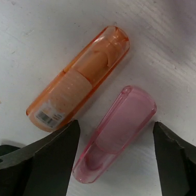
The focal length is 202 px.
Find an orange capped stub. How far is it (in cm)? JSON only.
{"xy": [81, 79], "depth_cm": 12.6}
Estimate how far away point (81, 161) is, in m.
0.149
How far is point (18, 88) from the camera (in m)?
0.140
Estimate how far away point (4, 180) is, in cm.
6.0
